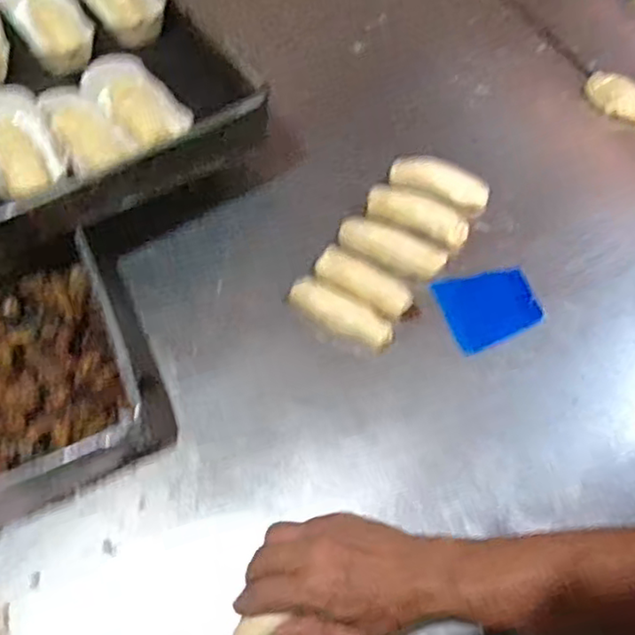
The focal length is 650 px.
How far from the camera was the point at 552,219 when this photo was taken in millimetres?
644

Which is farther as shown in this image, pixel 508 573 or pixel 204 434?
pixel 204 434

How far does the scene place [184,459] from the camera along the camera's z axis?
55.3 centimetres

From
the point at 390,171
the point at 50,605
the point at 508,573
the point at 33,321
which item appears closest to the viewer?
the point at 508,573

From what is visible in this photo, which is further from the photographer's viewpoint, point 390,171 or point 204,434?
point 390,171

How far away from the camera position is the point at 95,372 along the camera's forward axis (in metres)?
0.570

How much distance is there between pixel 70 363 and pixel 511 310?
1.328 feet

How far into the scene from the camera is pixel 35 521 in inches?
20.79

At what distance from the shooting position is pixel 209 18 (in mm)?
861

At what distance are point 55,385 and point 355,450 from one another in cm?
26.6

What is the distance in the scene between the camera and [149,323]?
61.4 centimetres

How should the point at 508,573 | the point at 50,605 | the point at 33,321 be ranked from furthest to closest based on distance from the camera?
the point at 33,321, the point at 50,605, the point at 508,573

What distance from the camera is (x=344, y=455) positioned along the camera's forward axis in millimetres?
548

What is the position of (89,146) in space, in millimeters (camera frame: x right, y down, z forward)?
(-217, -162, 616)

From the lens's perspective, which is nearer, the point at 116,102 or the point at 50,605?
the point at 50,605

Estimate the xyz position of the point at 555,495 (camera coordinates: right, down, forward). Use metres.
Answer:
(0.194, 0.145, 0.528)

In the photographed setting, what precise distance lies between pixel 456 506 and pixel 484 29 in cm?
61.0

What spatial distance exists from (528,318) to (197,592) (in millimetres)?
371

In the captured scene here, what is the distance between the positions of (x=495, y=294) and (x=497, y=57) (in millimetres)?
344

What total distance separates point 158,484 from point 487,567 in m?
0.283

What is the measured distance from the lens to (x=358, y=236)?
63.8cm

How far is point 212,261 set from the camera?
0.634 meters

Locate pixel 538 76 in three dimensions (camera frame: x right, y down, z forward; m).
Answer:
(0.261, -0.284, 0.764)
